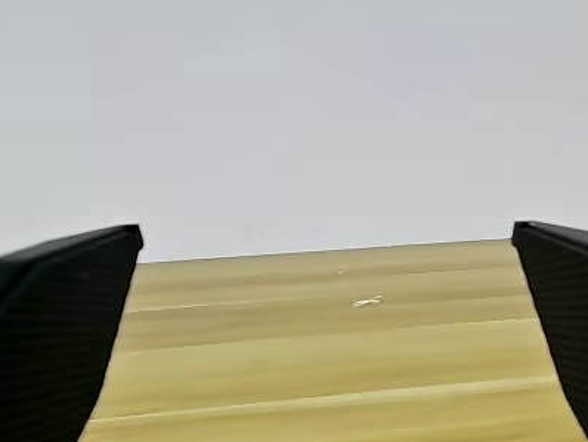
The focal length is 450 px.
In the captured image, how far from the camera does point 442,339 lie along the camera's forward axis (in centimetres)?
40.0

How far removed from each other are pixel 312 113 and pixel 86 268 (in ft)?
1.848

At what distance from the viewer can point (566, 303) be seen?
8.0 centimetres

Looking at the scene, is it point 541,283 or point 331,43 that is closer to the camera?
point 541,283

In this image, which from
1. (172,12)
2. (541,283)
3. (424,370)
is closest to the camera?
(541,283)

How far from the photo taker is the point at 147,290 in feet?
1.905

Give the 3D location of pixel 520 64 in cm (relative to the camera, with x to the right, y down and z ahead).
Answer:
(31.1, -21.5, 61.6)

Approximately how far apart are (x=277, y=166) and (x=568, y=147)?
1.380 feet

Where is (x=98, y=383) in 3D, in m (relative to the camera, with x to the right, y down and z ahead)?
(-0.036, 0.030, 0.083)

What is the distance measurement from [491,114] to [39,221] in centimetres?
65.4

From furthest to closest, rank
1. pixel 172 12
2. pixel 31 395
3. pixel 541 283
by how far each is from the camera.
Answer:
pixel 172 12
pixel 541 283
pixel 31 395

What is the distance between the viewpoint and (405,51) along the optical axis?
0.602 meters

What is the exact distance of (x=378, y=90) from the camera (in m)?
0.612

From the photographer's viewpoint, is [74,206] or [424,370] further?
[74,206]

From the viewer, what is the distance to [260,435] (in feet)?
0.935

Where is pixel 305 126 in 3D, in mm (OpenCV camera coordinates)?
(15, -131, 617)

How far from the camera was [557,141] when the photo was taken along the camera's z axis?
64.6 centimetres

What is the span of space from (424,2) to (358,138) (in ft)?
0.637

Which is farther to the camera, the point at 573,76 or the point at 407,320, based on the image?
the point at 573,76

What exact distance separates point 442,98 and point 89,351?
623mm

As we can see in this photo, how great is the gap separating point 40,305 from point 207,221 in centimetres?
59.2

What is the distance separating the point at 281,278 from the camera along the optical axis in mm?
603

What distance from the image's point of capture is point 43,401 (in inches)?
2.63
